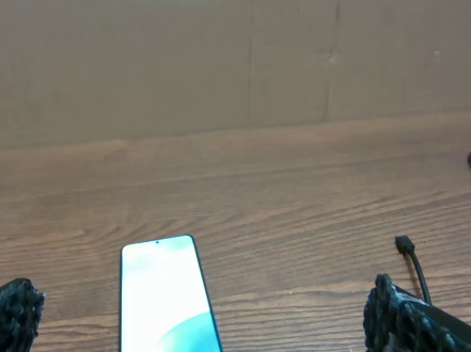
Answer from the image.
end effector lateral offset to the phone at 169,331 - Left 1.1 inches
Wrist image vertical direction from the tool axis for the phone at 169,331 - Down
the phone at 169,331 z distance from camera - 10.4 inches
